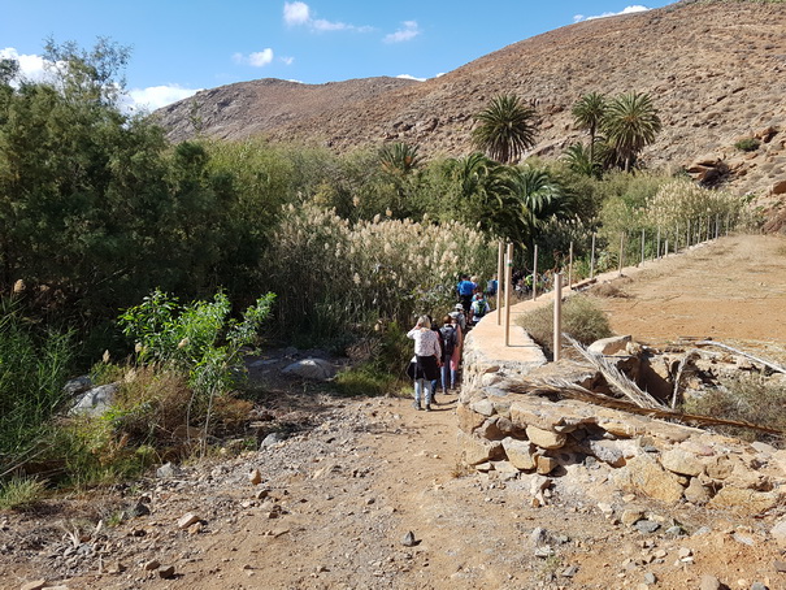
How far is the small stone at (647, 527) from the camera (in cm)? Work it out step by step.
Endpoints: (634, 526), (661, 526)
True size ≈ 15.9 cm
Size in the image = 661 - 634 = 27 px
Focal length ≈ 630 px
Depth = focal length × true size / size in the image = 630 × 15.9 / 27 = 371.0 cm
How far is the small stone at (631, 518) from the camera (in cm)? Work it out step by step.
Endpoints: (620, 517), (644, 517)
True size ≈ 14.8 cm
Size in the image = 644 - 620 = 24 px
Depth = focal length × true size / size in the image = 630 × 14.8 / 24 = 388.5 cm
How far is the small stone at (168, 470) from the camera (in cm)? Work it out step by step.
Endpoints: (156, 476), (179, 468)
True size ≈ 22.5 cm
Size in the image = √((179 - 156)² + (476 - 468)²) = 24 px
Depth = focal length × true size / size in the image = 630 × 22.5 / 24 = 590.6 cm
